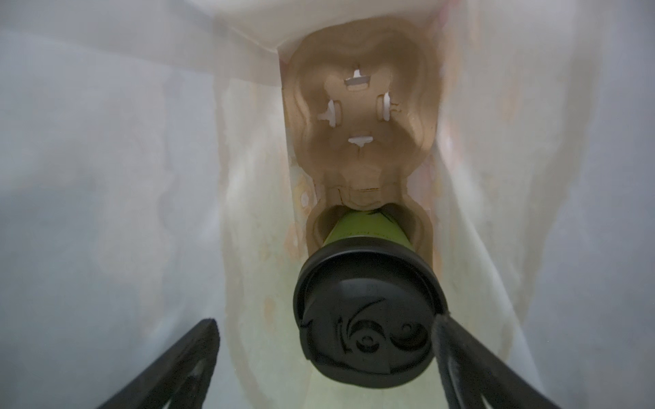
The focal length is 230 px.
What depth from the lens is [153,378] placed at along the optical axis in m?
0.064

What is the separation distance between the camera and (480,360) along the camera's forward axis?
6.8 centimetres

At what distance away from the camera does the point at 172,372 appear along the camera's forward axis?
0.223 feet

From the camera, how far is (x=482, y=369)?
2.60 inches

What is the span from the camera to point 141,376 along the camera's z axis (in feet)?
0.210

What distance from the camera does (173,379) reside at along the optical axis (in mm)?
69

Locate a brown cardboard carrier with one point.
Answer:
(357, 106)

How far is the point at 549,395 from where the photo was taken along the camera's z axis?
14.5 cm

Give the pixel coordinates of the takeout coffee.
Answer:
(368, 319)

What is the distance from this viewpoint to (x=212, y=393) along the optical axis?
0.129 meters

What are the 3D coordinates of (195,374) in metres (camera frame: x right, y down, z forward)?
(-0.045, 0.058, 0.081)

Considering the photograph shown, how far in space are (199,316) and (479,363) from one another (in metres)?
0.127

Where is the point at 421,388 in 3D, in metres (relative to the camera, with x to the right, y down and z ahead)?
(0.084, 0.153, 0.195)
